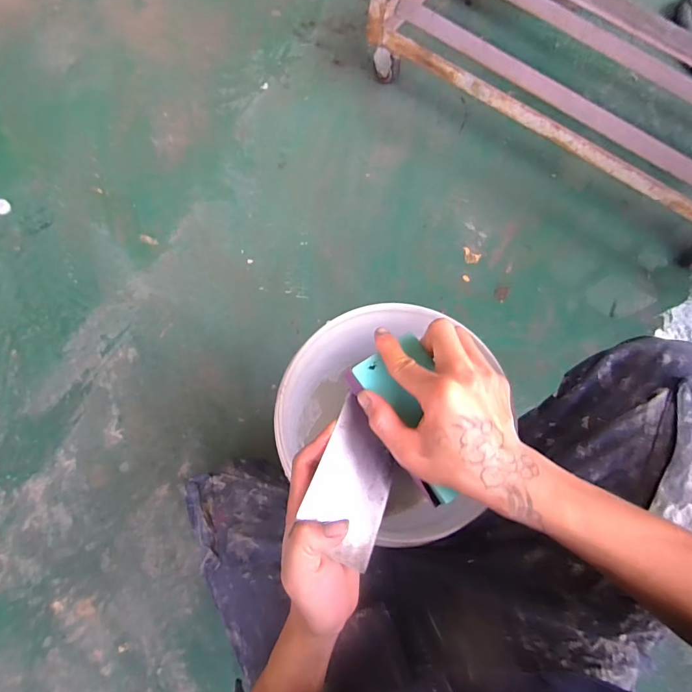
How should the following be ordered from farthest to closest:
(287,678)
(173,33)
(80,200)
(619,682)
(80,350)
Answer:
(173,33) > (80,200) > (80,350) > (619,682) > (287,678)

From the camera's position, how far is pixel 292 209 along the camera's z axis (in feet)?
3.084

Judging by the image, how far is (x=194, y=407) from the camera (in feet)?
2.586

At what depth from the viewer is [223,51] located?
1.072 metres

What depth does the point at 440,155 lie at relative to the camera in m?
1.045

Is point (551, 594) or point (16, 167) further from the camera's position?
point (16, 167)

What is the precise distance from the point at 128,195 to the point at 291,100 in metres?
0.471

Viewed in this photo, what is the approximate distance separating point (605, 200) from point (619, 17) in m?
0.474

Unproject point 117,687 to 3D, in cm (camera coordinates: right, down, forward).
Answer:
(-37.9, 56.7, 62.7)

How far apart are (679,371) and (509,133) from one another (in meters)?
0.904

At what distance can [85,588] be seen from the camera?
66.7 cm

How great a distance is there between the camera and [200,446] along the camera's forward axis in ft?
2.507

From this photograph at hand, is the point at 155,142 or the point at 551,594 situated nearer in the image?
the point at 551,594

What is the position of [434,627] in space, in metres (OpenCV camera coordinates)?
(0.091, 0.291, 0.406)

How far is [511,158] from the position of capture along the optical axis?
1041mm

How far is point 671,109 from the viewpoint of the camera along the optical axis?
112.1 cm

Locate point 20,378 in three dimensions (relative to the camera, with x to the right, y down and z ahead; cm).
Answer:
(-64.8, 6.7, 77.8)

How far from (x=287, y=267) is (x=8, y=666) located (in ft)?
2.851

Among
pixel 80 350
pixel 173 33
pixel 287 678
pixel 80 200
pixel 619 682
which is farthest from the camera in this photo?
pixel 173 33

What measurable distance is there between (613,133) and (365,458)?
3.372 ft

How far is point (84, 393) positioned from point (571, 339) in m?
1.023

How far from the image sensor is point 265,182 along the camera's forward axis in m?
0.955

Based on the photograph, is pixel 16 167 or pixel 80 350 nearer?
pixel 80 350
